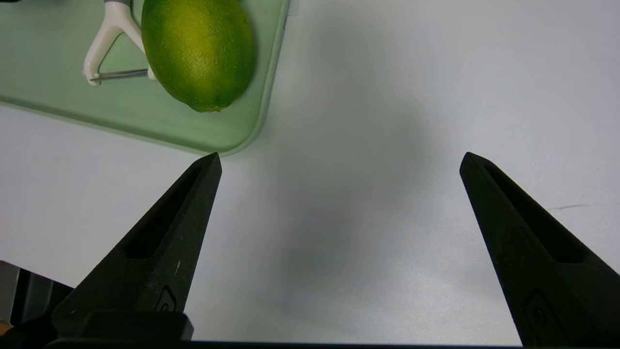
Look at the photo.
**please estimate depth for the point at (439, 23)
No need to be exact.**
20 cm.

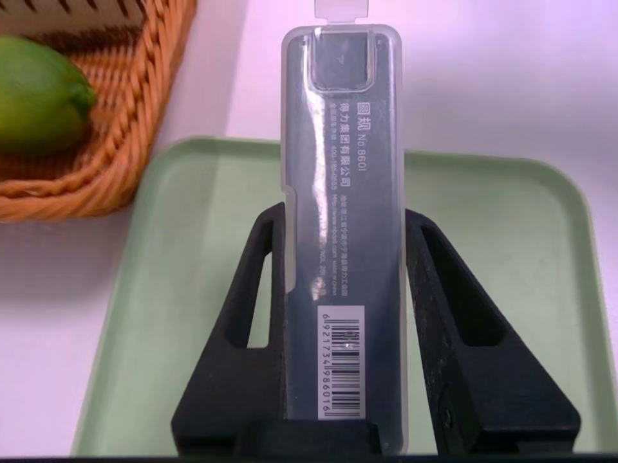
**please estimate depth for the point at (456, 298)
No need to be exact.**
13 cm.

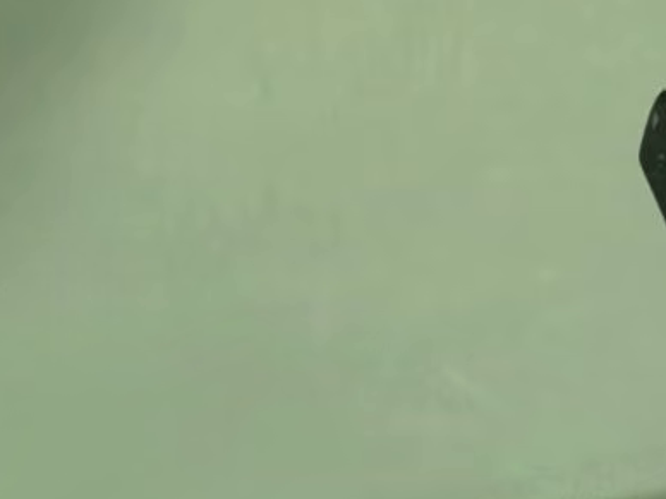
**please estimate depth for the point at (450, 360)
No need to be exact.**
27 cm.

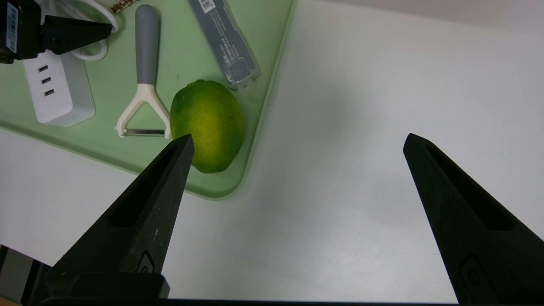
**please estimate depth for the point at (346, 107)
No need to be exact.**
27 cm.

